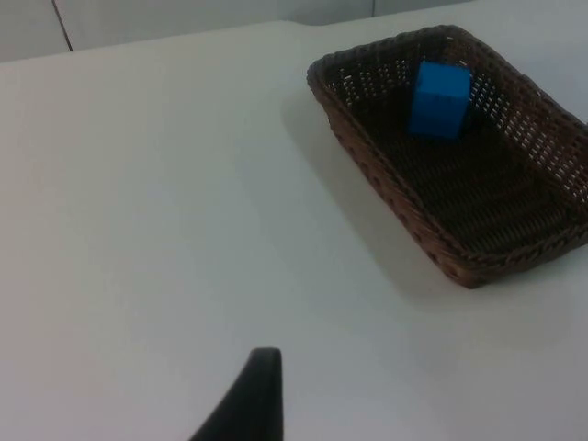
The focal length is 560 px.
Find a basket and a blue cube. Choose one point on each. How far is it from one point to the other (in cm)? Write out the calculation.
Basket: pixel (492, 201), depth ≈ 51.7 cm
Blue cube: pixel (442, 91), depth ≈ 53.3 cm
Gap across the image ≈ 11.3 cm
Depth gap = 53.3 - 51.7 = 1.6 cm
Straight-line distance = sqrt(gap across the image^2 + depth gap^2) = sqrt(11.3^2 + 1.6^2) = 11.4 cm
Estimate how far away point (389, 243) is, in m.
0.50
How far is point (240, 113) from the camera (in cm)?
62.5
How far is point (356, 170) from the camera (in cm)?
56.4
